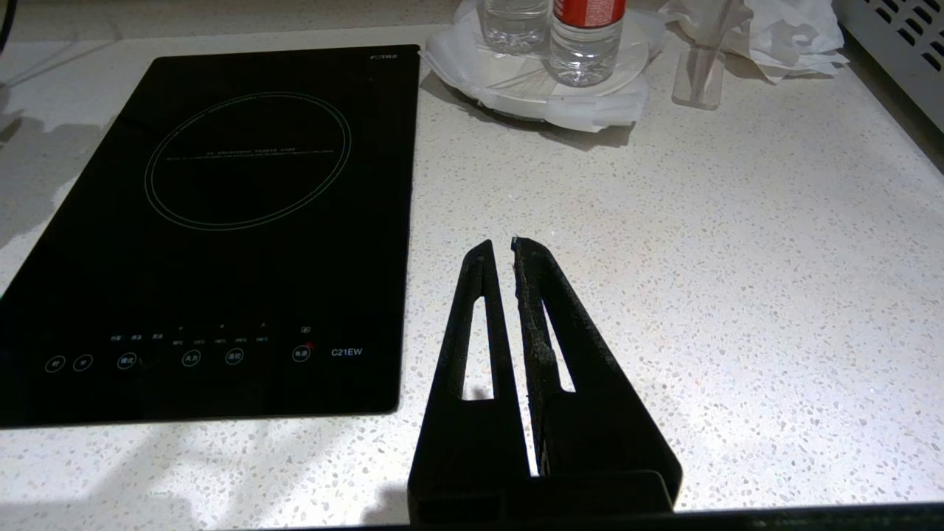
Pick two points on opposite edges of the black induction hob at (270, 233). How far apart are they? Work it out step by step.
Real size ≈ 31.1 cm
Edges: (38, 242), (408, 228)
Apparent size = √((408 - 38)² + (242 - 228)²) = 370 px
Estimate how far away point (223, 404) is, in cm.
31.1
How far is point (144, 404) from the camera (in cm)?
31.3
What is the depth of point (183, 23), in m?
0.576
